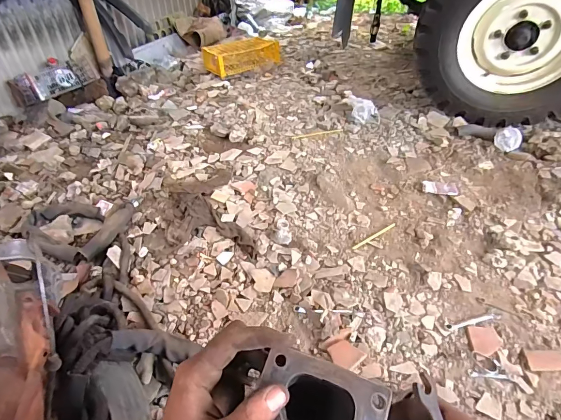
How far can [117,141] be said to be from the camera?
1.756 meters

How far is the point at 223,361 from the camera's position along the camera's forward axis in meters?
0.277

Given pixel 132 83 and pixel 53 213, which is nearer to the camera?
pixel 53 213

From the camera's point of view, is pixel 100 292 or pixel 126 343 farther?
pixel 100 292

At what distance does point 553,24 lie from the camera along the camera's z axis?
1.471m

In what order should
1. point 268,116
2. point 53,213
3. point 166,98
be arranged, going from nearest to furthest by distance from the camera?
point 53,213 < point 268,116 < point 166,98

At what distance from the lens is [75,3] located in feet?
6.551

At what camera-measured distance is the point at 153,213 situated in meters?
1.366

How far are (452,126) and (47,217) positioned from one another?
176.0 centimetres

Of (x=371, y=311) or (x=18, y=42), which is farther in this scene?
(x=18, y=42)

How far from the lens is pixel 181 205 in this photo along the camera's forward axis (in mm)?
1367

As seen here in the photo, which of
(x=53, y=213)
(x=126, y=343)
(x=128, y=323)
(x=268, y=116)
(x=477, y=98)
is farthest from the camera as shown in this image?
(x=268, y=116)

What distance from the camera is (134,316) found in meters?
1.030

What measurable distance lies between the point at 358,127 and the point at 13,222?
5.066 ft

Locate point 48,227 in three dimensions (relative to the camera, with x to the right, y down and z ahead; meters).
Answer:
(-0.847, 0.063, 1.261)

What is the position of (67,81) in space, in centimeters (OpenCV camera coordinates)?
(-117.0, -70.2, 190.0)

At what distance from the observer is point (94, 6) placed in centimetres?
203.8

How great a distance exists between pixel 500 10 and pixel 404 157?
25.57 inches

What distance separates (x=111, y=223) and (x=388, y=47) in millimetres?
2277

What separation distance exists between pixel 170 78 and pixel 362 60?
1268 mm

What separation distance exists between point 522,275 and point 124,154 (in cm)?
160.2

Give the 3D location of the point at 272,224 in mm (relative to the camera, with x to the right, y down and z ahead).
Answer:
(-34, 50, 1311)

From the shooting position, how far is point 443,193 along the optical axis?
1.421 metres
